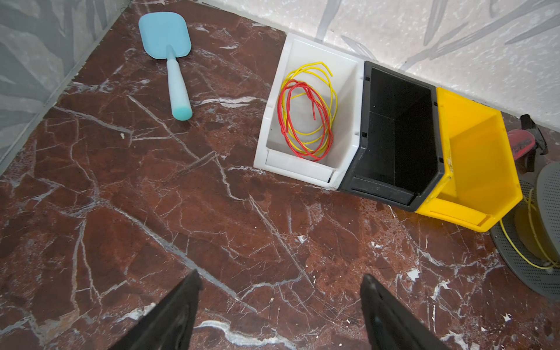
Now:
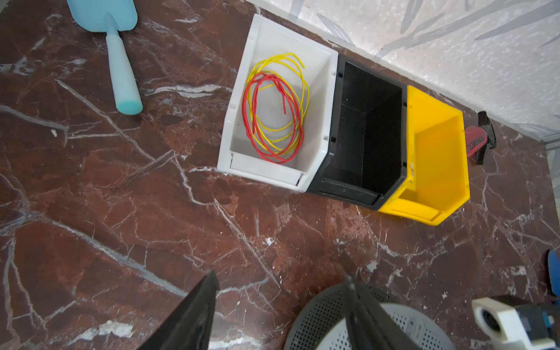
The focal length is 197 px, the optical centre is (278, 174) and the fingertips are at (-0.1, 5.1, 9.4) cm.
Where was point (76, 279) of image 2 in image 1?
[128, 260]
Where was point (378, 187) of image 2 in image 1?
[413, 187]
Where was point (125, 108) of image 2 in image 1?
[178, 114]
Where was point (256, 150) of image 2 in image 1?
[289, 146]
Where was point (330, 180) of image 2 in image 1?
[363, 177]
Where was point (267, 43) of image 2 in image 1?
[298, 57]
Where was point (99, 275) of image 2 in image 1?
[147, 259]
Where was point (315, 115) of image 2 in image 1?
[344, 119]
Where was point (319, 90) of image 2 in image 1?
[347, 95]
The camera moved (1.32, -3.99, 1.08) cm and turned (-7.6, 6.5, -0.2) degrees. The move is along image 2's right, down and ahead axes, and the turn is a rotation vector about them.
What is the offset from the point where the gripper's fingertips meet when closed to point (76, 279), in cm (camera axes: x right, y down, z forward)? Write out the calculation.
Match in image 1: (128, 260)
Lens distortion: small
Corrected for the turn = (128, 260) rotated by (7.6, -6.5, 0.2) degrees = (98, 237)
Parallax in y = 237 - 279 = -42 px
Pixels from centre = 237 - 174 = 63 px
Depth = (focal length * move down - pixels from centre * move ahead) / parallax = (197 * (-3.99) - 63 * 1.08) / (-42) = (-786.03 - 68.04) / (-42) = -854.07 / (-42) = 20.3 cm
Right of the camera: about -21.0 cm
Down from the camera: about 10.2 cm
From the fingertips = (right, down, depth) - fingertips = (-21.0, 10.2, 20.3) - (-0.1, 5.1, 9.4) = (-20.9, 5.1, 10.9) cm
Between the fingers? no
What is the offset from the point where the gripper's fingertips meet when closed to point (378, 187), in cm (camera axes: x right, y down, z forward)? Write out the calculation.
Match in image 1: (413, 187)
Lens distortion: small
Corrected for the turn = (413, 187) rotated by (7.6, -6.5, 0.2) degrees = (382, 161)
Parallax in y = 161 - 187 = -26 px
Pixels from centre = 161 - 174 = -13 px
Depth = (focal length * move down - pixels from centre * move ahead) / parallax = (197 * (-3.99) - (-13) * 1.08) / (-26) = (-786.03 - (-14.04)) / (-26) = -771.99 / (-26) = 29.7 cm
Right of the camera = (x - centre x) * depth / focal length = (378 - 278) * 29.7 / 197 = 15.1 cm
Down from the camera = (y - centre y) * depth / focal length = (187 - 174) * 29.7 / 197 = 2.0 cm
From the fingertips = (right, down, depth) - fingertips = (15.1, 2.0, 29.7) - (-0.1, 5.1, 9.4) = (15.2, -3.1, 20.3) cm
Between the fingers? no
